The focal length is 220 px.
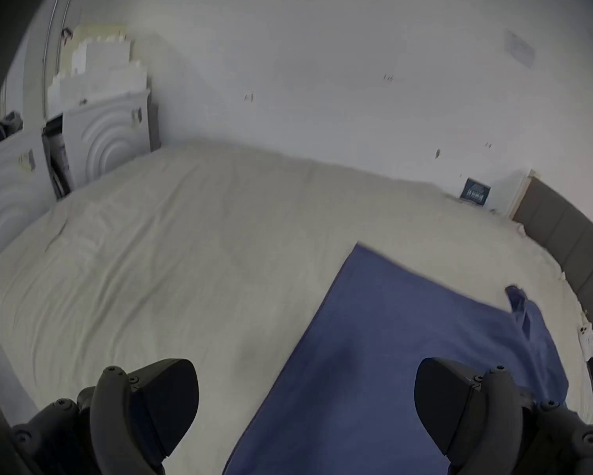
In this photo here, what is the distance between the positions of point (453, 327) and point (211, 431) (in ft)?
1.386

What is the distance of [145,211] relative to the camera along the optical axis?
1.645 feet

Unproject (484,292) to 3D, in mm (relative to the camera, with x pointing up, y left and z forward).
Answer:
(-124, -453, 399)

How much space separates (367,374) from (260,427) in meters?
0.158

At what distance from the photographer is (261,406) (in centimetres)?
21.2

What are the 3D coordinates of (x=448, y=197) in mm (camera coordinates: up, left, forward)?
(205, -721, 894)

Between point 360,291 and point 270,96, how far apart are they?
3.360 feet

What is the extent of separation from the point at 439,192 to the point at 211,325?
1096 mm

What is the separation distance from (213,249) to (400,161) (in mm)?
989

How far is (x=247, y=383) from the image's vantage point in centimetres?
23.4

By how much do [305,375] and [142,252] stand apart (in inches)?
15.10

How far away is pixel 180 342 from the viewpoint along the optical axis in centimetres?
26.4

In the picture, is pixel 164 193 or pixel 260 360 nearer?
pixel 260 360

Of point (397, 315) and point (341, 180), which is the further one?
point (341, 180)

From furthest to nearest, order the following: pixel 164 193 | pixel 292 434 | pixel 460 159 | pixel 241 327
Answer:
pixel 460 159 → pixel 164 193 → pixel 241 327 → pixel 292 434

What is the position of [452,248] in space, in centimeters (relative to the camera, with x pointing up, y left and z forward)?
(-2.5, -43.8, 52.5)

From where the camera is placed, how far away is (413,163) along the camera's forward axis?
0.992 meters

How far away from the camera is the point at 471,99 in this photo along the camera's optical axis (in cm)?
72.4

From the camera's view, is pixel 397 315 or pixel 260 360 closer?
pixel 260 360

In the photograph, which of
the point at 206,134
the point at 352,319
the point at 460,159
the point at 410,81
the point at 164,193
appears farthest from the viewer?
the point at 206,134

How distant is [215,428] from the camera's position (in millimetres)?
181

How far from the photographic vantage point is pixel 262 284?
368 millimetres

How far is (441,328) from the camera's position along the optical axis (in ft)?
1.053
